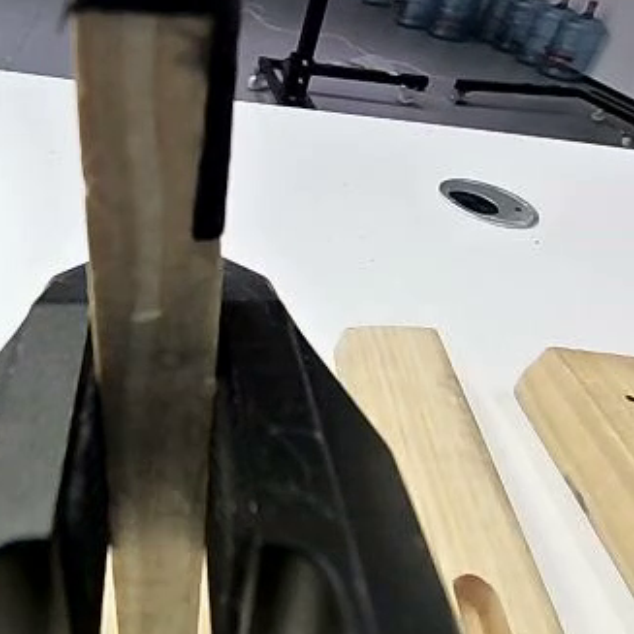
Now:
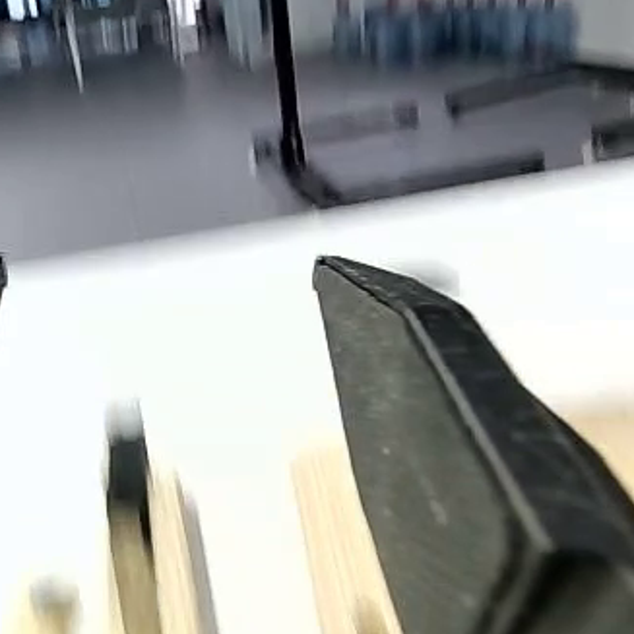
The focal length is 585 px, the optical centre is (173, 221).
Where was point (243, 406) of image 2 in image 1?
[267, 261]
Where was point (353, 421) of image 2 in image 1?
on the gripper
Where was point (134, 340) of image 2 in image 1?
hidden
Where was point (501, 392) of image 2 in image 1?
on the gripper
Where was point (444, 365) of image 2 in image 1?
on the gripper
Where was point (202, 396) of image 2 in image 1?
hidden
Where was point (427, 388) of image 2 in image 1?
on the gripper
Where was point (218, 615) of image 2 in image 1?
hidden
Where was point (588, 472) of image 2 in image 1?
on the gripper
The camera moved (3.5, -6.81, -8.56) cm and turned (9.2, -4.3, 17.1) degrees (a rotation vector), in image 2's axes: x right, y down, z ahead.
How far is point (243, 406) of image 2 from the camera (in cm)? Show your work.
Match in image 1: (267, 261)
Lens distortion: small
With the camera's turn undone = (267, 261) rotated by (-9.2, 4.3, -17.1) degrees = (337, 320)
Disparity in x = 337 - 243 = 94 px
Pixels from centre = 337 - 173 = 164 px
Depth = (focal length * move right - pixels from centre * move ahead) / disparity = (585 * 3.5 - 164 * (-8.56)) / 94 = (2047.5 - (-1403.84)) / 94 = 3451.34 / 94 = 36.7 cm
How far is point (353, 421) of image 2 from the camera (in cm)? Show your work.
Match in image 1: it moves with the camera, so can't triangulate
Estimated depth ≈ 8.5 cm
